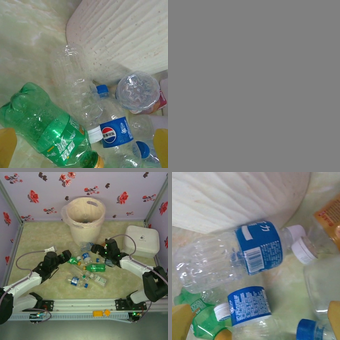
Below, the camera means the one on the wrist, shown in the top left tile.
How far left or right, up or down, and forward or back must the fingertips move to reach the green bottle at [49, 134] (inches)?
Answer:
Left: 2 inches, down: 2 inches, forward: 1 inch.
